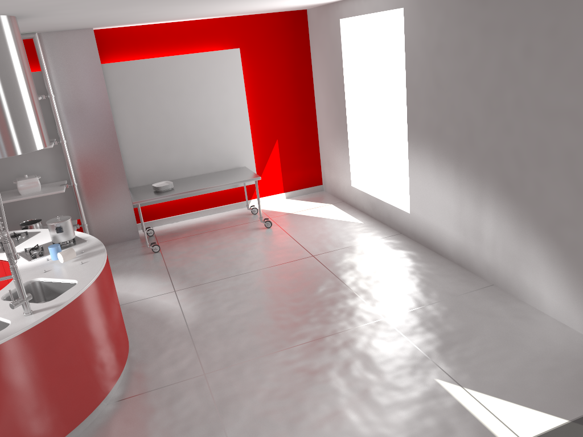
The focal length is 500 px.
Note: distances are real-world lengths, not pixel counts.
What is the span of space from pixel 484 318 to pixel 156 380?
2.55 meters

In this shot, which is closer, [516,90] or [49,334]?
[49,334]

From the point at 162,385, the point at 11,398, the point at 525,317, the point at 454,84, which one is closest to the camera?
the point at 11,398

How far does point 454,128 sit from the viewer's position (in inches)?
178

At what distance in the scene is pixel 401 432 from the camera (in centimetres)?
295

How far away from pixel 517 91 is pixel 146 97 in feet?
14.1

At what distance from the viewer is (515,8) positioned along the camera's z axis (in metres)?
3.59

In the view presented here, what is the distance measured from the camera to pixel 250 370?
3673 millimetres

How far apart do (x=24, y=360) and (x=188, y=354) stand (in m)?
1.35

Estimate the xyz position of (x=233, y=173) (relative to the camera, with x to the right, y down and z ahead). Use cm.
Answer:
(-76, -59, 657)

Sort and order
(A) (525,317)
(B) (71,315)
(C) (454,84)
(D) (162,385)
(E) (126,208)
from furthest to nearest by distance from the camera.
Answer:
(E) (126,208) > (C) (454,84) > (A) (525,317) > (D) (162,385) > (B) (71,315)

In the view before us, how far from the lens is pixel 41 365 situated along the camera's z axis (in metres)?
2.91

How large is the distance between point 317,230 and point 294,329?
223 centimetres

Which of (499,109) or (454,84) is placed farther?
(454,84)

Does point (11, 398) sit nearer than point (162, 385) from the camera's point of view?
Yes

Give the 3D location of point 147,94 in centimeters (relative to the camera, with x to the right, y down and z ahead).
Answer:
(-177, -153, 623)

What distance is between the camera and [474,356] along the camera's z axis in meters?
3.55

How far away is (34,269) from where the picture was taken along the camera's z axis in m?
3.61

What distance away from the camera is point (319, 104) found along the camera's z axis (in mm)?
7209

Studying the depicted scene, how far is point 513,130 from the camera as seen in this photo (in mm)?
3855

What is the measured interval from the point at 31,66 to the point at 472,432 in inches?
235

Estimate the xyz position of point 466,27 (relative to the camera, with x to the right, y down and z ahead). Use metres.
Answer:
(1.42, -1.56, 4.10)

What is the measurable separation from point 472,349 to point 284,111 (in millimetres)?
4580
